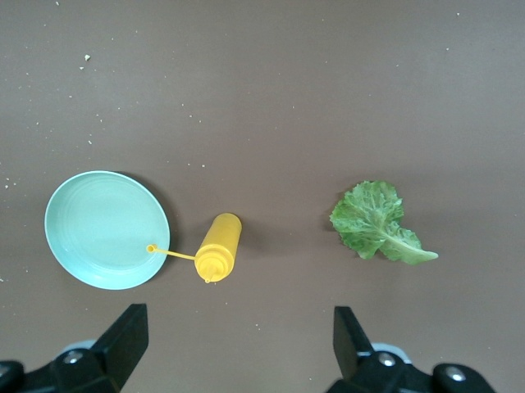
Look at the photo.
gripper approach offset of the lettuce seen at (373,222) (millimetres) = 325
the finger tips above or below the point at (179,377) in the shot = above
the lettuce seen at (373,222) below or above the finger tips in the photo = above
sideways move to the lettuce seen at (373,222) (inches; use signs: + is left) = -7
